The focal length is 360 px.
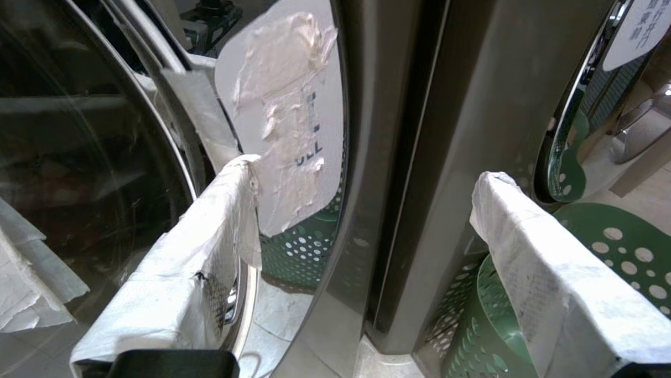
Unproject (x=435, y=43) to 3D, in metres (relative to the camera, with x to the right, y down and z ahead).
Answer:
(0.057, -0.084, 0.211)

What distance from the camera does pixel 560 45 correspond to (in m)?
0.225

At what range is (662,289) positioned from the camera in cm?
42.7

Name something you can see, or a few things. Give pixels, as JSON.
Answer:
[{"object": "tattered white pull sticker", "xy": [288, 115]}]

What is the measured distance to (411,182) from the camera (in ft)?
0.966

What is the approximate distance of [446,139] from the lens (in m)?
0.259

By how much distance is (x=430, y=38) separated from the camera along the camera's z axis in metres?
0.208

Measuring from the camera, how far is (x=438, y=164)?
27.5cm

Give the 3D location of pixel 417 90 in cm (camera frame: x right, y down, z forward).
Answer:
(5.3, -6.4, 23.6)

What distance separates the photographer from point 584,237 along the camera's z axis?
485 mm

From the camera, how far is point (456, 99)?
0.234 metres
